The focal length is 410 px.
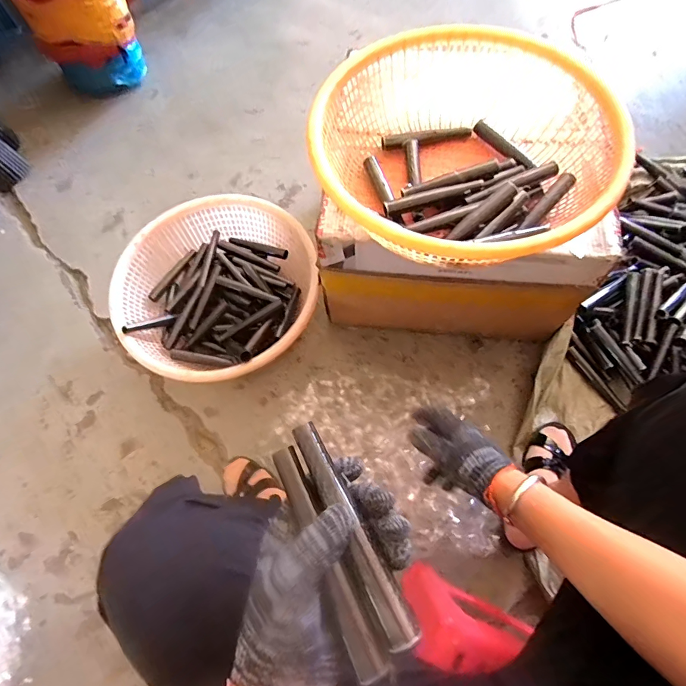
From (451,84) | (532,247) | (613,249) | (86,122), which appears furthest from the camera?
(86,122)

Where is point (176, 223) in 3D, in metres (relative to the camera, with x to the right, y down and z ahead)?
(-0.361, -0.260, 0.895)

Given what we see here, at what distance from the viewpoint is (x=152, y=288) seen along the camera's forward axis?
2.901ft

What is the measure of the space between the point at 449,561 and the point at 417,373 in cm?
38.5

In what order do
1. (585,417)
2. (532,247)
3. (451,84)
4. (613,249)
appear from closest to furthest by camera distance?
(532,247), (613,249), (451,84), (585,417)

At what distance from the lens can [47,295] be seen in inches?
37.25

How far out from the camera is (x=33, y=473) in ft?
2.631

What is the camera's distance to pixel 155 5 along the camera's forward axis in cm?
134.5

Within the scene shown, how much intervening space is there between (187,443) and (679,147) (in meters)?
1.413

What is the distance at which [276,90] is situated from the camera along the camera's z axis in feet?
3.876

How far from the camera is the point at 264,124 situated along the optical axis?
1.135m

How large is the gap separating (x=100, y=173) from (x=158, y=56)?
45.5 centimetres

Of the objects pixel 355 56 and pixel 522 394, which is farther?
pixel 522 394

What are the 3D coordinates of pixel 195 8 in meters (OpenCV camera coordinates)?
(-0.451, -1.025, 1.263)

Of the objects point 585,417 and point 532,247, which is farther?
point 585,417

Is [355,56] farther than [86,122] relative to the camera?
No

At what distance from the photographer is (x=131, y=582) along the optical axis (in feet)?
0.993

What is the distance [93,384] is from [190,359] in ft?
0.763

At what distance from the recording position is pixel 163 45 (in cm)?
123.4

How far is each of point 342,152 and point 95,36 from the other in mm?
868

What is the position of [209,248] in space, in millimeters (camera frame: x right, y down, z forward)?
(-300, -213, 927)

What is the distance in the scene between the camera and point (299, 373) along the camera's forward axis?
0.860 metres

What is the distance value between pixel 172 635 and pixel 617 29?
5.191 ft
